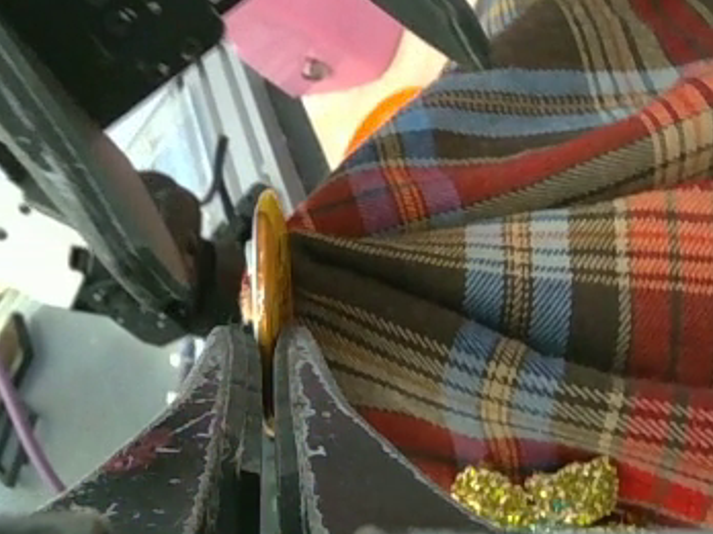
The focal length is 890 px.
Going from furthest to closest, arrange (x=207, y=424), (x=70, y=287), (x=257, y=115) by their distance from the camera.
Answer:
(x=257, y=115), (x=70, y=287), (x=207, y=424)

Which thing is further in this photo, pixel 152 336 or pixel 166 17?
pixel 152 336

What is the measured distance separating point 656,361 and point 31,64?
13.4cm

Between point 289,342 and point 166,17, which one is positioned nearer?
point 289,342

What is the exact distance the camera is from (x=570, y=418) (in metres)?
0.177

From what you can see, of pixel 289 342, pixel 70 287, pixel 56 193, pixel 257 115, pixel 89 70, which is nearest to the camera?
pixel 289 342

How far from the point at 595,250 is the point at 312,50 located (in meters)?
0.424

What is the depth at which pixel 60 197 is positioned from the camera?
0.505 feet

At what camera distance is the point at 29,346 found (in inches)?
34.09

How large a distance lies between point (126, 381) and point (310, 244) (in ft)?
1.900

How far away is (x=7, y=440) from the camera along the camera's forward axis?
0.825m

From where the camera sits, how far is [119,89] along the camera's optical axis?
20.2 centimetres

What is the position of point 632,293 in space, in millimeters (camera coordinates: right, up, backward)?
(55, -5, -183)

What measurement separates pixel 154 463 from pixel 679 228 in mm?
135

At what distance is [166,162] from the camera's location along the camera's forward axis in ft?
2.536

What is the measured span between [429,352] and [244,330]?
0.048 metres

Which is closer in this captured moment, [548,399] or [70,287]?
[548,399]

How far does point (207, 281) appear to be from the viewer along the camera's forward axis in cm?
54.0

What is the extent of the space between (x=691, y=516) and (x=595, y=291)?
47mm

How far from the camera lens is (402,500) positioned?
8.1 centimetres

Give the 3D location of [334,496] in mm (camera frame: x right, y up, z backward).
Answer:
(-2, -20, -80)

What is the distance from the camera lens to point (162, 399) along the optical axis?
0.668 meters

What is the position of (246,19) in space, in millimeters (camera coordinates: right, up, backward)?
(-71, 159, -558)
